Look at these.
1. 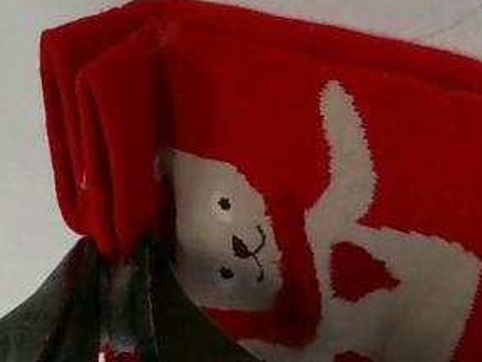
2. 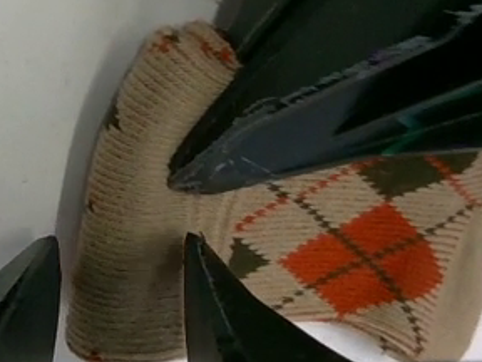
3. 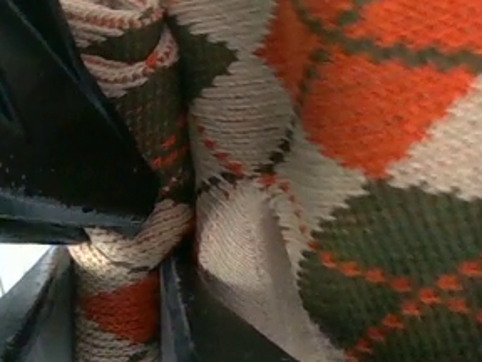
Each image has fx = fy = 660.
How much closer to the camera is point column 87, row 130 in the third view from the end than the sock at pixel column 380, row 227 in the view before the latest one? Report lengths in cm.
7.1 cm

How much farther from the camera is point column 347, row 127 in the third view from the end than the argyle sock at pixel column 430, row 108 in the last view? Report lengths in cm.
3.2 cm

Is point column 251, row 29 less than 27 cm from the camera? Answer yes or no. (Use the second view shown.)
yes

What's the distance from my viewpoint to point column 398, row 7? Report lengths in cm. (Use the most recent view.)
about 7.8 cm

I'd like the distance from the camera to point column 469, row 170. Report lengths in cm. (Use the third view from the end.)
about 10.4 cm

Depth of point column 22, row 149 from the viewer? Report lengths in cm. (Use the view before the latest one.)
about 14.2 cm

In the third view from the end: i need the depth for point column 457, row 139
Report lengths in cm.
about 10.4 cm

